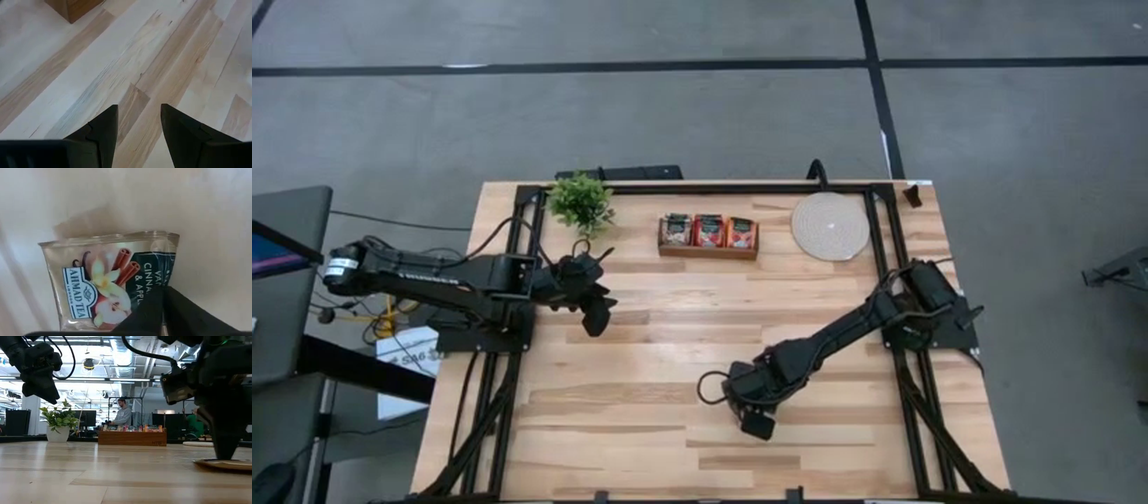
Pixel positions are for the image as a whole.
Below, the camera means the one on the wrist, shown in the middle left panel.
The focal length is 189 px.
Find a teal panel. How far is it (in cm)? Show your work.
Pixel: (155, 272)
Edge pixels: (133, 277), (167, 284)
Size in pixels = sqrt((167 - 133)**2 + (284 - 277)**2) = 35 px
Real size ~ 1.8 cm
Depth = focal length * real size / size in pixels = 189 * 1.8 / 35 = 9.7 cm
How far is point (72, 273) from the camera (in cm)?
9.8
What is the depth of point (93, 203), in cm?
9.6
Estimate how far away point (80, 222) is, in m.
0.10
